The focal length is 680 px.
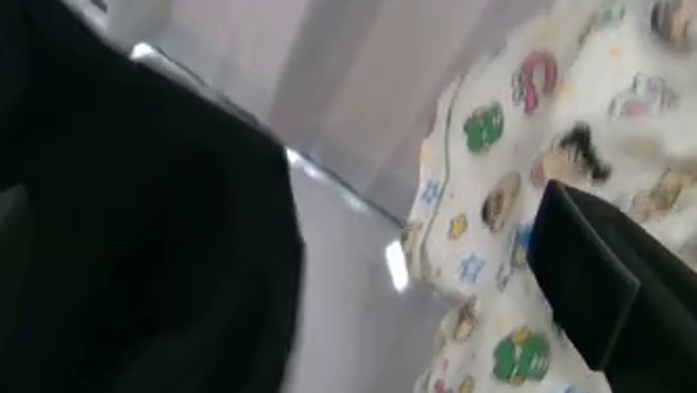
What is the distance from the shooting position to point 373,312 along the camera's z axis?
4.751 feet

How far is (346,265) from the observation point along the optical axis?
149.1cm

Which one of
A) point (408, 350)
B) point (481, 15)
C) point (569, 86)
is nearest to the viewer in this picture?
point (569, 86)

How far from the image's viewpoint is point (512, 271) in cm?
56.9

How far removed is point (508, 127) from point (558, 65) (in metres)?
0.068

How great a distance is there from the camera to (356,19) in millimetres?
1286

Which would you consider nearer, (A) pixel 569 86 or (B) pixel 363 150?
(A) pixel 569 86

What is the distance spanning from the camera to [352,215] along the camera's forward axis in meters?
1.571

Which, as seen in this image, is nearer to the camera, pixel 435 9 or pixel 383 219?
pixel 435 9

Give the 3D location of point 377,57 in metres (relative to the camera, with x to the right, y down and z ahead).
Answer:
(0.051, -0.266, 1.332)

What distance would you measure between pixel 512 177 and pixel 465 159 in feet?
0.200

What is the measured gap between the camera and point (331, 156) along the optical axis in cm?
157.3

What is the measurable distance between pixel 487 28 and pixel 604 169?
72.4 centimetres

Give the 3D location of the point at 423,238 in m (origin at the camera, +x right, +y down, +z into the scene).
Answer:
(0.069, 0.040, 0.673)

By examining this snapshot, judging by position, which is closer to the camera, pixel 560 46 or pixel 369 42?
pixel 560 46

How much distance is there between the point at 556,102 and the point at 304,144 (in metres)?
1.077

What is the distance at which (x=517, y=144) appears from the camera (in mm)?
594

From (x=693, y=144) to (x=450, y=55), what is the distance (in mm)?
822

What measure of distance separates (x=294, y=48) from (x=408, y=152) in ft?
1.038

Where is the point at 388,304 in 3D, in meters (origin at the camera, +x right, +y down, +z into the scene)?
(0.080, 0.232, 1.477)

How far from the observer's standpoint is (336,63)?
4.512 feet

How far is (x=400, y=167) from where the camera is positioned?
1473 millimetres

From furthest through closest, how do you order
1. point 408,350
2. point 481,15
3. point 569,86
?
point 408,350, point 481,15, point 569,86
